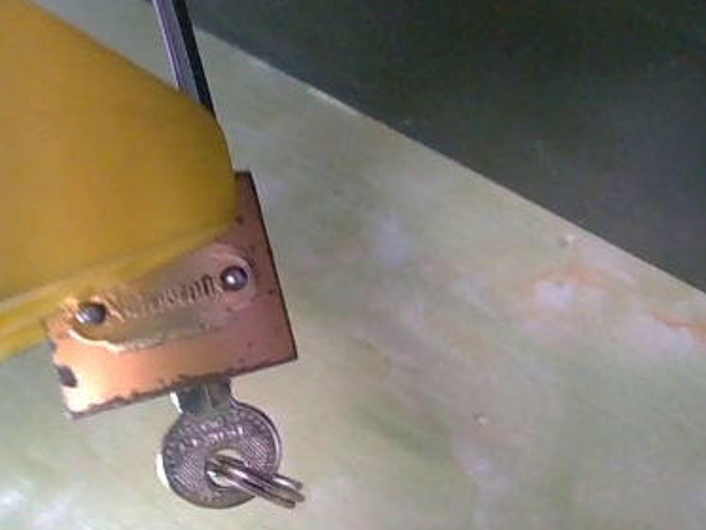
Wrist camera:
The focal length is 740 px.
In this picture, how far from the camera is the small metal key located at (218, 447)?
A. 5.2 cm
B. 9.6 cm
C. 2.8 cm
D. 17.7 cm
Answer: B
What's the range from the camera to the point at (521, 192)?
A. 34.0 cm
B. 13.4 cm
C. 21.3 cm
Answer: B
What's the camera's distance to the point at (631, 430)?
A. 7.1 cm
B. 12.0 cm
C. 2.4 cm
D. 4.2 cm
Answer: B
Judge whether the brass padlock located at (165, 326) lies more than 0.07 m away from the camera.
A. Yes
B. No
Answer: A
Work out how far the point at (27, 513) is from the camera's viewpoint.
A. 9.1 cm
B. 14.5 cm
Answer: B
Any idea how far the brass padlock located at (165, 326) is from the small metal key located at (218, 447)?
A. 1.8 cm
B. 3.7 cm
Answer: A
